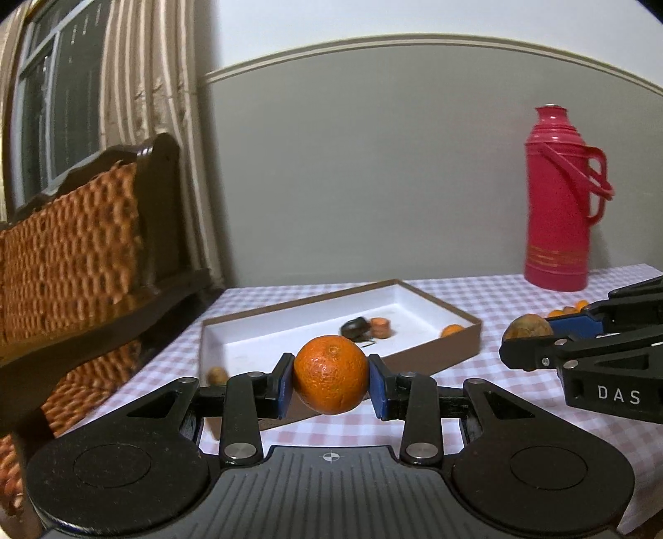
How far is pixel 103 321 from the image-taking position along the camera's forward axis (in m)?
0.380

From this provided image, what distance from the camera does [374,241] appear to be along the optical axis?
2.235ft

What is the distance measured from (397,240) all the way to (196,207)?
47.4cm

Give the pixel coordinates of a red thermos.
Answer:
[558, 200]

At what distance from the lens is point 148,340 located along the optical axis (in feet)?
1.806

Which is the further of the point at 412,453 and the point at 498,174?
the point at 498,174

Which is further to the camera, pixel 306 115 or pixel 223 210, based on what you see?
pixel 223 210

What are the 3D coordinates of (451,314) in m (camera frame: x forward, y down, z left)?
(0.401, 0.039, -0.164)

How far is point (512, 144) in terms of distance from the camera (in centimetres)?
55.3

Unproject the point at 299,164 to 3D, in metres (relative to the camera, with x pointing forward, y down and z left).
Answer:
(0.655, -0.272, 0.072)

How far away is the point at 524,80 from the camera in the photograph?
493 mm

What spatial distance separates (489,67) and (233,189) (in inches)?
26.70

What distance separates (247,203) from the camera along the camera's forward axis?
704 mm

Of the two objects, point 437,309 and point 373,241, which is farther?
point 373,241

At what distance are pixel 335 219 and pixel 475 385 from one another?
0.617 m

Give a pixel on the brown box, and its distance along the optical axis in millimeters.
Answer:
(431, 357), 324 millimeters

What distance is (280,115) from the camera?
624 mm

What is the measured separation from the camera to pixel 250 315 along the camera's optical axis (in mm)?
455

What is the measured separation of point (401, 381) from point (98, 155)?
924mm
